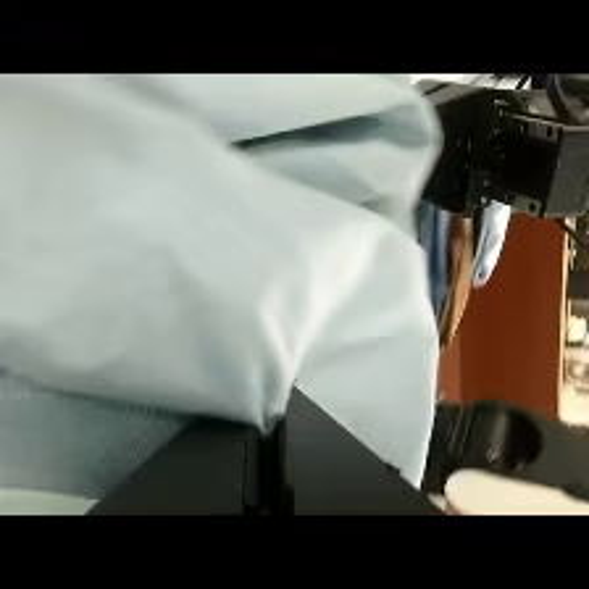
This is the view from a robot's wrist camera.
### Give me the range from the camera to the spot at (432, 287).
I'd say 830 mm.

